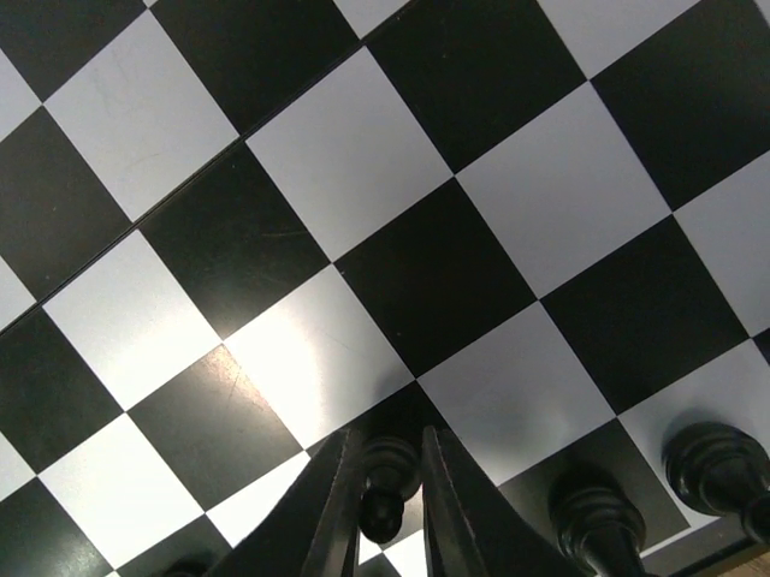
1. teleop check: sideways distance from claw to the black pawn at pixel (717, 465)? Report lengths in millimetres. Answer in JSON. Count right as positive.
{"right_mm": 66}
